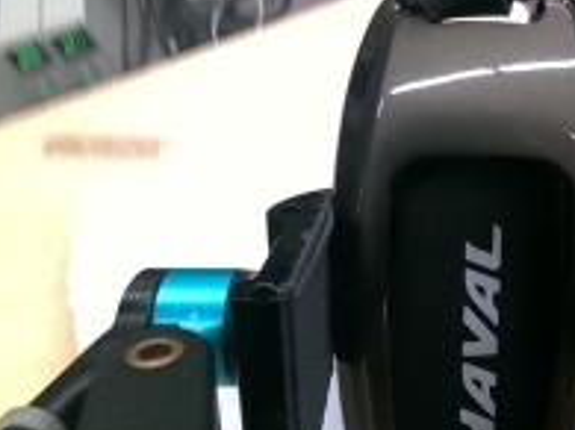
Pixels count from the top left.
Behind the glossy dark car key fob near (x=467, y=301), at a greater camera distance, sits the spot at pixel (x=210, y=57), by 26.2cm.
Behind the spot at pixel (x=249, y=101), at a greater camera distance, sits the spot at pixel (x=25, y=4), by 103.6cm.
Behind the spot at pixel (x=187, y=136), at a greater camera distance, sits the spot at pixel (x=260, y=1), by 107.8cm.
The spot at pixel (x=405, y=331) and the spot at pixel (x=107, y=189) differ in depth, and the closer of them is the spot at pixel (x=405, y=331).
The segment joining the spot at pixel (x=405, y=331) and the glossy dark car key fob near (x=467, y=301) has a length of 0.9cm.
